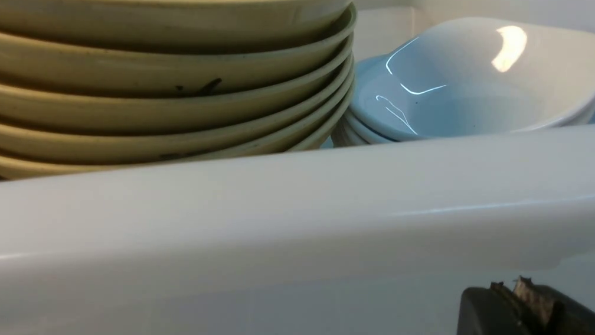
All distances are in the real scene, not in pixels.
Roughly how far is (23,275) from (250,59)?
0.122 m

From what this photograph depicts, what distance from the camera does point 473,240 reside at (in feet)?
0.383

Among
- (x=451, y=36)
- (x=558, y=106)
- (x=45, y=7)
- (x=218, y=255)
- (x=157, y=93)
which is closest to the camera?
(x=218, y=255)

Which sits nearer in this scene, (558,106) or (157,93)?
(157,93)

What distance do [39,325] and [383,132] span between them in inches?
7.76

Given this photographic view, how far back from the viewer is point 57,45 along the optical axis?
185 millimetres

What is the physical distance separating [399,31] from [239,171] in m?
0.480

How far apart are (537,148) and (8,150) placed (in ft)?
0.644

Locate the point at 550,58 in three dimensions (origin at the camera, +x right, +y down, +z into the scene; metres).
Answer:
(0.146, -0.063, 0.312)

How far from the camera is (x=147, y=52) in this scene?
19.6cm

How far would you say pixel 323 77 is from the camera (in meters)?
0.252

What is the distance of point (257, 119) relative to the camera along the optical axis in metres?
0.228

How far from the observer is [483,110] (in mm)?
320

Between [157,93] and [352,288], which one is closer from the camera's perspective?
[352,288]

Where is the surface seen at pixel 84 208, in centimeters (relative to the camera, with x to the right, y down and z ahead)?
(-4.9, 1.0, 12.4)

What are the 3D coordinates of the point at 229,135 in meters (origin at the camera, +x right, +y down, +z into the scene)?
(-0.028, -0.013, 0.222)

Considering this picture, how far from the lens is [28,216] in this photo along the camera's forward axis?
123 millimetres

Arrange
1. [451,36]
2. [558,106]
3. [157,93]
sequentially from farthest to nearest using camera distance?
[451,36], [558,106], [157,93]

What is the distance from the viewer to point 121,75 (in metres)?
0.196

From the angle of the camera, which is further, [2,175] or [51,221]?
[2,175]

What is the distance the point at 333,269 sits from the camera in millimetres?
118

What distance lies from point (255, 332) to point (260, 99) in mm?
114

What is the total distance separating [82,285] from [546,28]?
311mm
